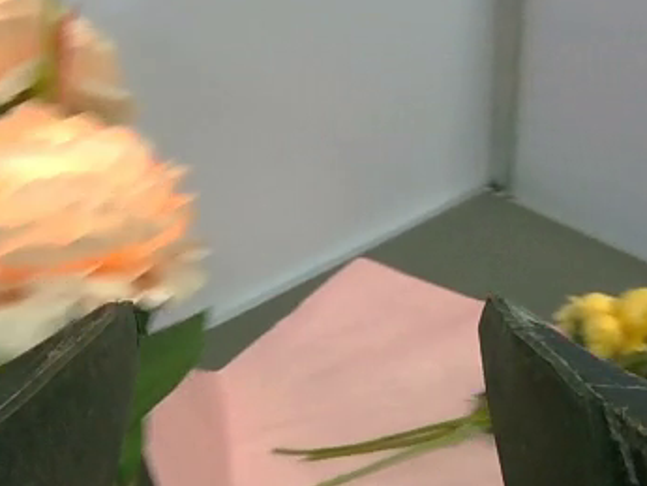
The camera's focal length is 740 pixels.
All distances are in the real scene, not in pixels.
How far is point x=51, y=226 located from point x=557, y=143? Reply in plain English.
~103.6 centimeters
Give the depth of point x=557, y=143 relative to the camera. Reply in plain English.
Somewhere near 110.4 centimeters.
how far point x=537, y=209 from point x=389, y=415
Reply in plain English.
Around 47.9 centimeters.
How much distance separates the camera from point x=638, y=366? Reply in plain English.
The camera is 73.0 centimeters from point x=638, y=366.
Please identify which of point x=537, y=209 and point x=389, y=415 is nearest the camera. Reply in plain English.
Point x=389, y=415 is closer.
How far into the scene is point x=51, y=226, counting from the camera? Reply in plain English.
That's 16.5 centimeters.
